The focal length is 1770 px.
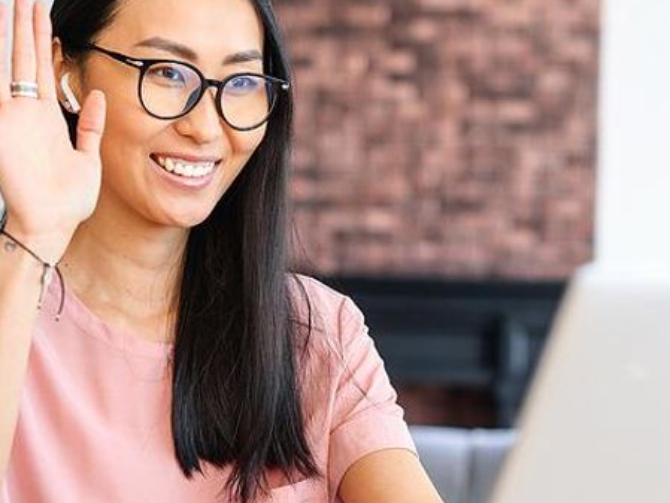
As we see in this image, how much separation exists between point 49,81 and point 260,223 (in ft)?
1.30

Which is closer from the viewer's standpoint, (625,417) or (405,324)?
(625,417)

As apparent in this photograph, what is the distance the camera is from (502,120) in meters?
7.27

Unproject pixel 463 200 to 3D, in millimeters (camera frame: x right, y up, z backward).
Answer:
(527, 208, -7277)

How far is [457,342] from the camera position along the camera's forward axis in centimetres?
719

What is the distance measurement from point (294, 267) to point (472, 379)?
5.12 metres

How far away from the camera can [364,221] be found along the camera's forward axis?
24.0 ft

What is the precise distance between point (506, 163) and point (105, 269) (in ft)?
17.8

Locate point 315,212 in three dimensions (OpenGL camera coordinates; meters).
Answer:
(-0.08, 0.16, -7.37)

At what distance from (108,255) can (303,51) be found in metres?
5.49

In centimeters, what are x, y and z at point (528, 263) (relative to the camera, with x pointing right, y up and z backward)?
(80, -5, -726)

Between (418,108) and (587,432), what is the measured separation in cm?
647

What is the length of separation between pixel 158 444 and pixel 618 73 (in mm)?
5754

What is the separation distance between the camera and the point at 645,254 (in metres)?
7.42

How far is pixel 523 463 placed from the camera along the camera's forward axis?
2.78 feet

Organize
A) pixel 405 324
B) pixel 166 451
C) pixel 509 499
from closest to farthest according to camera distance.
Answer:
1. pixel 509 499
2. pixel 166 451
3. pixel 405 324

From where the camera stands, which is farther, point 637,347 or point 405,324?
point 405,324

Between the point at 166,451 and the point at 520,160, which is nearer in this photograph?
the point at 166,451

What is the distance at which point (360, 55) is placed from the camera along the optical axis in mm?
7337

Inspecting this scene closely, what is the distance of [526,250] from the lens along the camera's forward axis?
23.8 ft

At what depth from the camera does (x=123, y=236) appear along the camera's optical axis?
1.93 metres

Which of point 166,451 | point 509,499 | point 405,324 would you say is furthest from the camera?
point 405,324

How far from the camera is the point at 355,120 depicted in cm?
732
